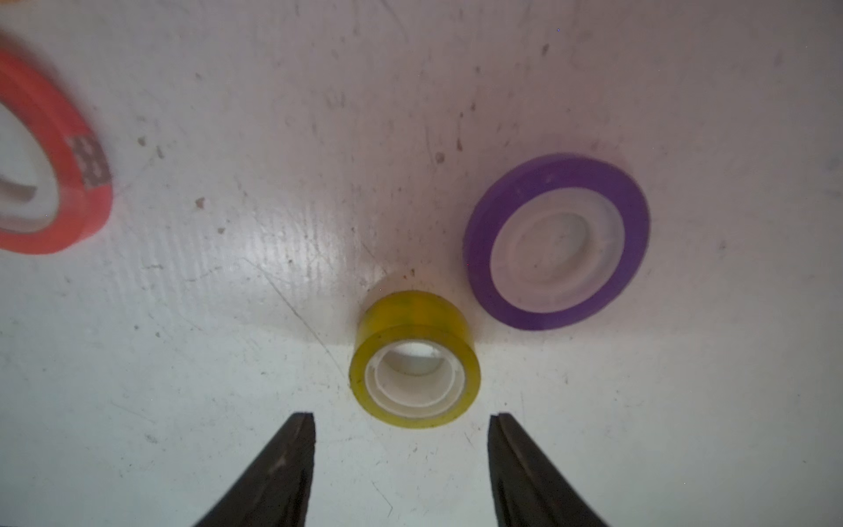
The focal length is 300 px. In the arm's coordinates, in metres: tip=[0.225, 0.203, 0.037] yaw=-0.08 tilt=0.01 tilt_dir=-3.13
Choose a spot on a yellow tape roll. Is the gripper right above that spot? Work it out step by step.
Yellow tape roll: pixel (414, 372)
Going straight down, the gripper lands at: (413, 360)
Gap right in the picture ≈ 0.000 m
Gap up in the picture ≈ -0.005 m
Picture right, in the arm's axes = (cos(yaw), sin(yaw)) = (cos(-0.08), sin(-0.08)) = (0.997, -0.080)
Picture up, in the arm's axes = (-sin(yaw), cos(yaw)) = (0.080, 0.997)
Move = gap right * picture right + gap up * picture up = 0.000 * (0.997, -0.080) + (-0.005) * (0.080, 0.997) = (0.000, -0.005) m
New position = tip + move = (0.225, 0.203) + (0.000, -0.005) = (0.225, 0.198) m
Distance to move = sqrt(0.000^2 + (-0.005)^2) = 0.005 m
Lined up (within 0.02 m)? 0.005 < 0.02, so yes
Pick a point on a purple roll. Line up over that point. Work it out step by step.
Purple roll: pixel (557, 231)
Going straight down, the gripper lands at: (413, 360)
Gap right in the picture ≈ 0.047 m
Gap up in the picture ≈ 0.054 m
Picture right, in the arm's axes = (cos(yaw), sin(yaw)) = (cos(-0.08), sin(-0.08)) = (0.997, -0.080)
Picture up, in the arm's axes = (-sin(yaw), cos(yaw)) = (0.080, 0.997)
Move = gap right * picture right + gap up * picture up = 0.047 * (0.997, -0.080) + 0.054 * (0.080, 0.997) = (0.051, 0.050) m
New position = tip + move = (0.225, 0.203) + (0.051, 0.050) = (0.276, 0.253) m
Distance to move = sqrt(0.051^2 + 0.050^2) = 0.071 m
Lined up before moving (within 0.02 m)? 0.071 >= 0.02, so no
